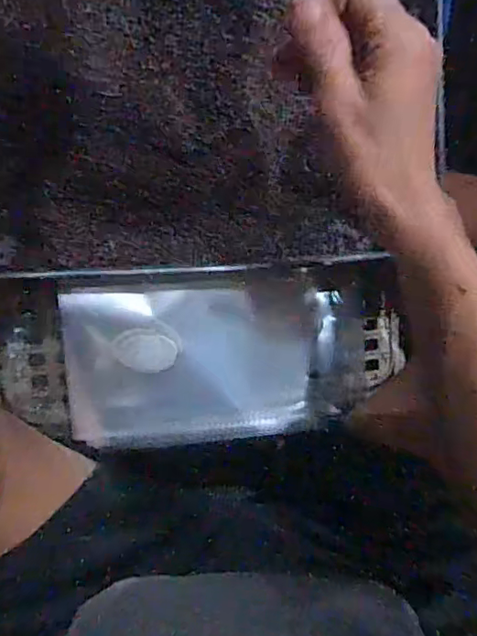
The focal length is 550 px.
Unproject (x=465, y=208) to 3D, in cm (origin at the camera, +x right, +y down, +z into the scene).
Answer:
(18.8, -9.1, 46.9)

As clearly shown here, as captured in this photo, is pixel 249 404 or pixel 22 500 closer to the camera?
pixel 22 500

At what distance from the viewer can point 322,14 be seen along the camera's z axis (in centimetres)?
28.1

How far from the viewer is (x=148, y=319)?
0.47 metres

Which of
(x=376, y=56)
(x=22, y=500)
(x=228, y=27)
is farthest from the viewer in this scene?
(x=228, y=27)

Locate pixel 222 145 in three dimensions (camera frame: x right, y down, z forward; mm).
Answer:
(-14, -149, 476)

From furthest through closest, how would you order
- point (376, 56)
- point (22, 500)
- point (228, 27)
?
point (228, 27), point (22, 500), point (376, 56)

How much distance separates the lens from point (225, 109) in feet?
1.54

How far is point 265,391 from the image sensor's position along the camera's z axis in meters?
0.48

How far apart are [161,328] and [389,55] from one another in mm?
282

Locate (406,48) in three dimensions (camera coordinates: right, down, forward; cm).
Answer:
(8.3, -13.4, 27.8)

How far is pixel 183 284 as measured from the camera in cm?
47.9

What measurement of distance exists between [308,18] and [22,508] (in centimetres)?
34.2

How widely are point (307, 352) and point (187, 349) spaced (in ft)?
0.35

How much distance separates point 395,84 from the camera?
282 mm

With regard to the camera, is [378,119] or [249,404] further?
[249,404]

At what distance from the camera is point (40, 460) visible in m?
0.38

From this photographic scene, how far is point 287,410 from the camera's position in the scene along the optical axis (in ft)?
1.58

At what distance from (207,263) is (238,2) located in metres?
0.21

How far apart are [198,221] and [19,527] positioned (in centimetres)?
27.8

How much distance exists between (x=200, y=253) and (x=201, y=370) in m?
0.10

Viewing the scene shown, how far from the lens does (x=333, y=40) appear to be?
0.928 ft

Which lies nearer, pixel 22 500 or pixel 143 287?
pixel 22 500
